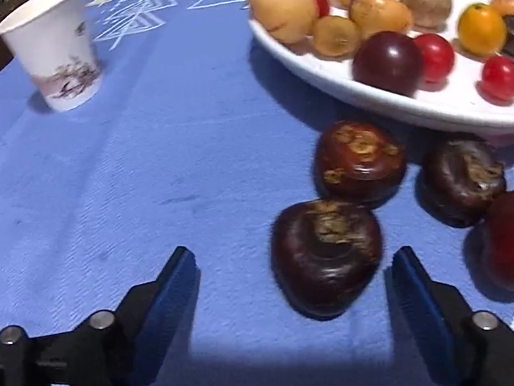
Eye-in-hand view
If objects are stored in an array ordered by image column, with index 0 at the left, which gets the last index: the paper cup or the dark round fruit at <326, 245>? the dark round fruit
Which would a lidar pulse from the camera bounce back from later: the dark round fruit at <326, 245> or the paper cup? the paper cup
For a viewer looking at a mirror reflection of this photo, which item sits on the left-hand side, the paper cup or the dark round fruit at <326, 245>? the dark round fruit
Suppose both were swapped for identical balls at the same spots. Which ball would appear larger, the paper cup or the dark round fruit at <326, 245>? the dark round fruit
